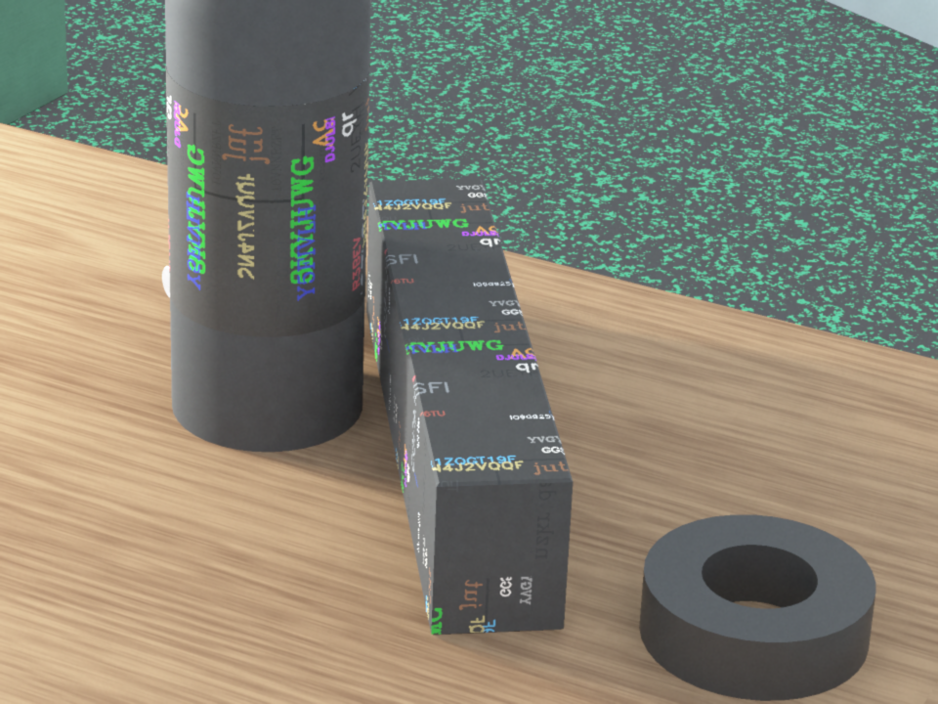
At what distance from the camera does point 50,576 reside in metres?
0.80

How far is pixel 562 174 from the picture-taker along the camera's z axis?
4057 mm

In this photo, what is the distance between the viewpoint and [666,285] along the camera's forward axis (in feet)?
12.36

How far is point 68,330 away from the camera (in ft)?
3.05

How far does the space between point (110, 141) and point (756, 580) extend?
337.5cm

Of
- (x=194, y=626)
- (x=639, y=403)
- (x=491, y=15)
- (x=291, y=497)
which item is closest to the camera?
(x=194, y=626)

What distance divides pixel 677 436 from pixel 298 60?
0.17 m

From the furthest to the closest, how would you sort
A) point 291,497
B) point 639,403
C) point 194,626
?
1. point 639,403
2. point 291,497
3. point 194,626

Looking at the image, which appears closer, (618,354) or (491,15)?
(618,354)

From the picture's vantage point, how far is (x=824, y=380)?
91.9cm

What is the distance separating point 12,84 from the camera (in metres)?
4.11

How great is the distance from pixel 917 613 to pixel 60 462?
0.26m

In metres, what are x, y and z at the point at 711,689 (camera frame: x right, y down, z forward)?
(0.065, 0.091, 0.764)

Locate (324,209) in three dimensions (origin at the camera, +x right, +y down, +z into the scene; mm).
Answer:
(-42, -42, 834)

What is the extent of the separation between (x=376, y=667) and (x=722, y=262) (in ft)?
10.14

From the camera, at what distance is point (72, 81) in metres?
4.29

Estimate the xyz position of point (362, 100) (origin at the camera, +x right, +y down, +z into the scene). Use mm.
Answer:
(-31, -74, 832)

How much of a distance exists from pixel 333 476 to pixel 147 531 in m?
0.06

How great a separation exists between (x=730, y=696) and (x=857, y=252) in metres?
3.15

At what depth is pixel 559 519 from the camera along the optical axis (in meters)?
0.77

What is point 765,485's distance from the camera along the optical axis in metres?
0.86

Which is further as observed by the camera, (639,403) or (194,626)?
(639,403)

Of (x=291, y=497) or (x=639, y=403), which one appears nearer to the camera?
(x=291, y=497)
